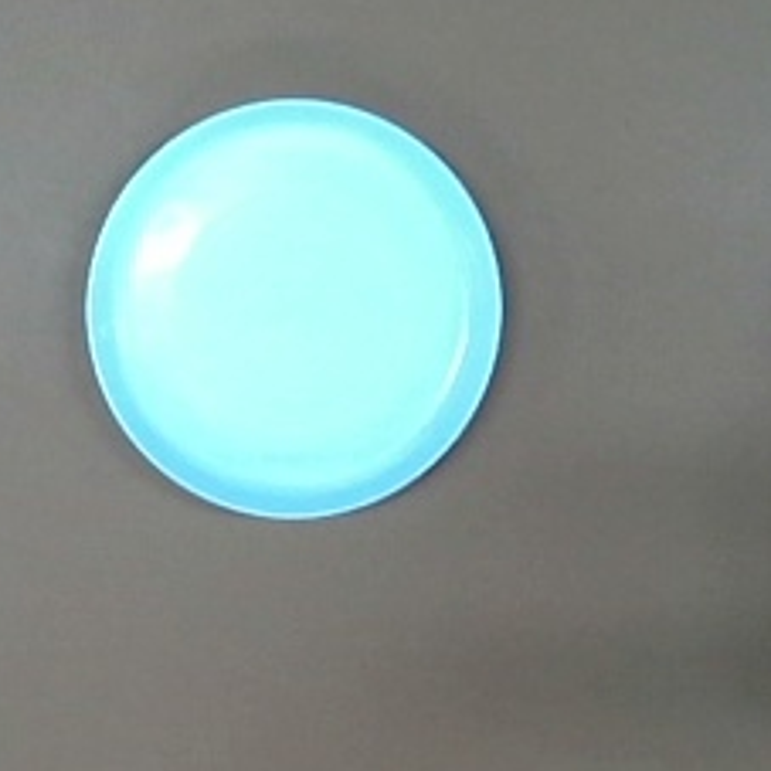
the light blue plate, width Edge to edge, the light blue plate spans 18.6 cm.
